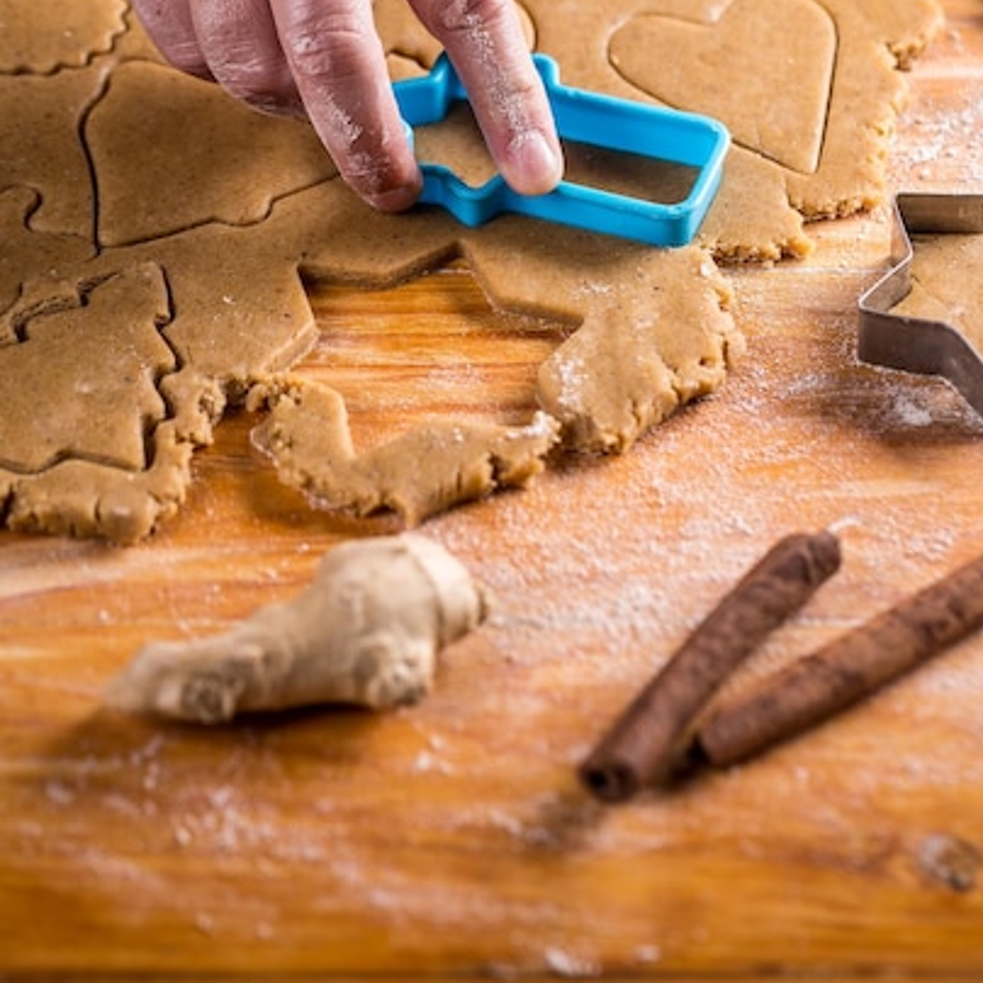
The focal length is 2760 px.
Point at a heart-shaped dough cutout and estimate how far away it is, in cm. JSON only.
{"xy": [743, 69], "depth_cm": 68.7}
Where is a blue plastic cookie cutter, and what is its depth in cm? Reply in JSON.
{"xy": [585, 130], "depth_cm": 65.8}
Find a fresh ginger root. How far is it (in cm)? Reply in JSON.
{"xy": [319, 641], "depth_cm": 54.6}
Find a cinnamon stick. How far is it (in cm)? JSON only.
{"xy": [855, 663], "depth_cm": 54.9}
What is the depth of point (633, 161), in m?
0.660
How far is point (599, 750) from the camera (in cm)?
53.9
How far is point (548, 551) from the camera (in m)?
0.582
